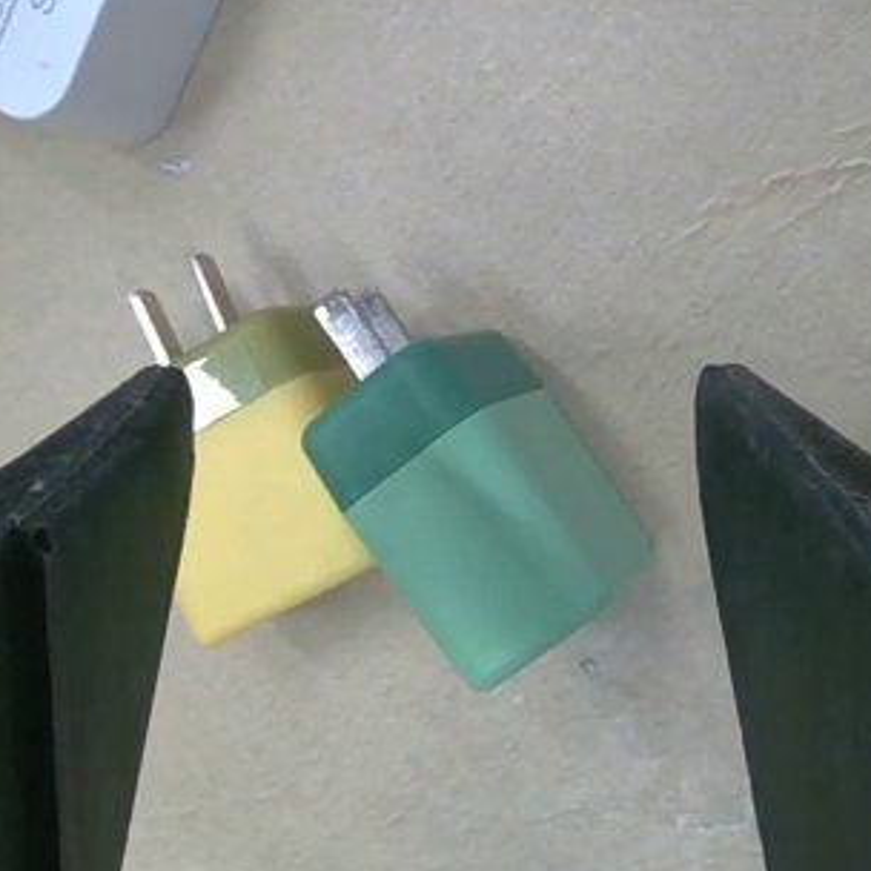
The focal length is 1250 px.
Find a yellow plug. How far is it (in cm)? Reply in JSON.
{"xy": [267, 554], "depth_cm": 19.8}
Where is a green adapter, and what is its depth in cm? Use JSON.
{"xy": [471, 485], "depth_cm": 18.3}
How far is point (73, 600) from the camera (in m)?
0.102
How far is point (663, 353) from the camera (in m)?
0.204
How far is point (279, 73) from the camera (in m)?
0.230
